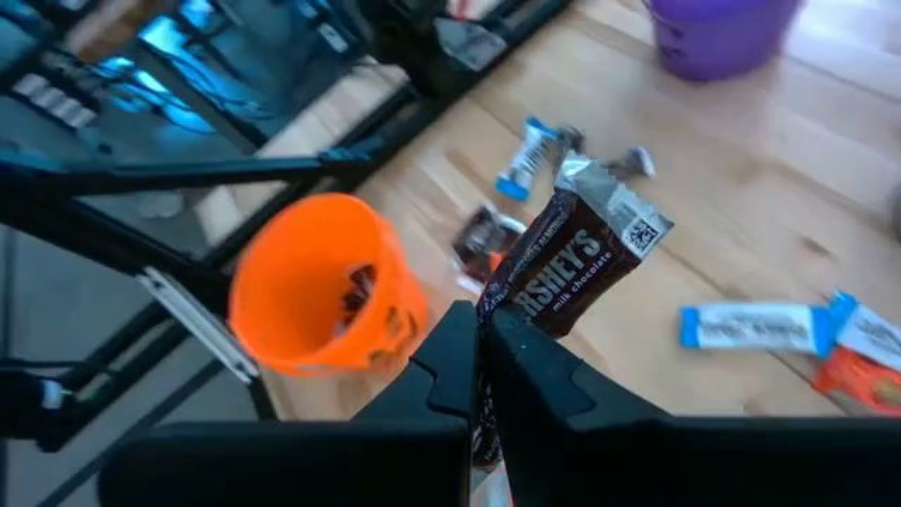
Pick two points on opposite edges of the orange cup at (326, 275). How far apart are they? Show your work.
Real size ≈ 14.8 cm
Endpoints: (321, 195), (332, 372)
Size in the image = √((332 - 321)² + (372 - 195)²) = 177 px
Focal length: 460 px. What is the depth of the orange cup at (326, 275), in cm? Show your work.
Depth = focal length × real size / size in the image = 460 × 14.8 / 177 = 38.5 cm
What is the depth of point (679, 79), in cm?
44.5
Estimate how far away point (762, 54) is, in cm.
40.0
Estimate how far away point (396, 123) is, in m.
0.546
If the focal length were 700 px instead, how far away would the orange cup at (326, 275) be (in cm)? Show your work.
Depth = focal length × real size / size in the image = 700 × 14.8 / 177 = 58.5 cm
